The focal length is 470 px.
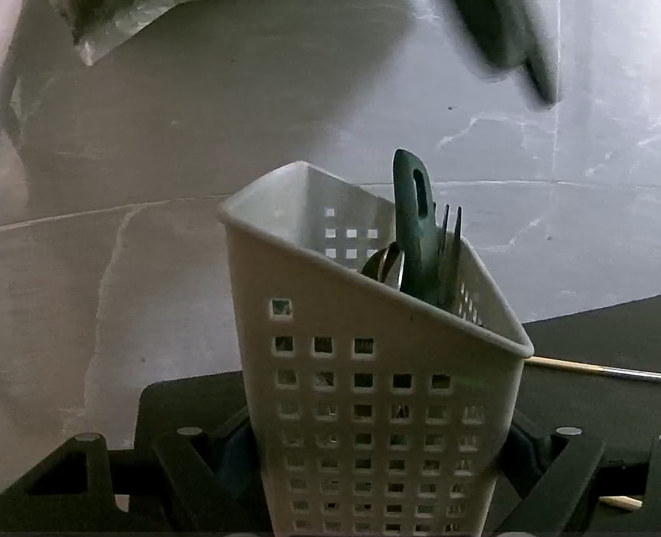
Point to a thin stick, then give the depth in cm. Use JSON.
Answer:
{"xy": [594, 368], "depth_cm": 33.9}

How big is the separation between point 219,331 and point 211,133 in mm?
150

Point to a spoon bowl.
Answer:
(389,263)

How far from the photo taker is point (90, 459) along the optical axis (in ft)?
0.26

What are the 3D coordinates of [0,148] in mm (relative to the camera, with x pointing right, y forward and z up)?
(-243, 271, 90)

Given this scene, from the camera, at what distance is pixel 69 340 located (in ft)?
1.08

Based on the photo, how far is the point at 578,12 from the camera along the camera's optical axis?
13.67 inches

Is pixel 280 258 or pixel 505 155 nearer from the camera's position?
pixel 280 258

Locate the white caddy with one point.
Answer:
[375,367]

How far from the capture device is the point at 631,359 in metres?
0.35

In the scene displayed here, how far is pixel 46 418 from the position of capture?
34.0 cm

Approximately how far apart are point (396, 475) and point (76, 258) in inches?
11.73

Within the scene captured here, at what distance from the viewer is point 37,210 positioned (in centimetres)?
29.4

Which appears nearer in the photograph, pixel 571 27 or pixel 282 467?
pixel 282 467

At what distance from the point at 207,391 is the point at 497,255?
275 mm

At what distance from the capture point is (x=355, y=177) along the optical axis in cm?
34.9

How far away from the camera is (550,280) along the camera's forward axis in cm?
42.9

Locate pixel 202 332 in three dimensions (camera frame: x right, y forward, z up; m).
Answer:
(-0.101, 0.356, -0.049)

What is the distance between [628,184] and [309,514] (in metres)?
0.47

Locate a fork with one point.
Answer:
[451,266]
